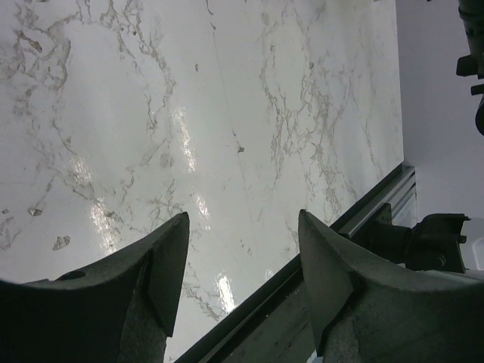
Prompt: fingertips to the marble at (239,113), forward component along the gripper's axis only? Report lengths in metres.
Response: I'd say 0.160 m.

Prompt: In which direction and by how much should the end effector translate sideways to align with the marble at (239,113)? Report lengths in metres.
Response: 0.005 m left, more or less.

